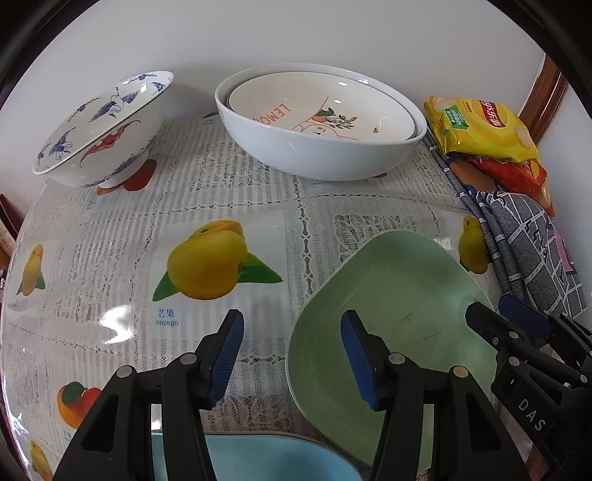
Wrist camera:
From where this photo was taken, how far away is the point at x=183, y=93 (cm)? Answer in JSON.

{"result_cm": 23}

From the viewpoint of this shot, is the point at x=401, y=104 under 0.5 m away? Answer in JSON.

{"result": true}

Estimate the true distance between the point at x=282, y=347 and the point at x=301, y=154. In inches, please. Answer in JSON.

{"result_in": 5}

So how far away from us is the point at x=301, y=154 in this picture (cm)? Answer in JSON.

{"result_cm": 14}

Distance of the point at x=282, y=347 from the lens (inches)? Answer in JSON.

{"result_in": 5}

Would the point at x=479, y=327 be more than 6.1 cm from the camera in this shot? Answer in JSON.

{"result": true}

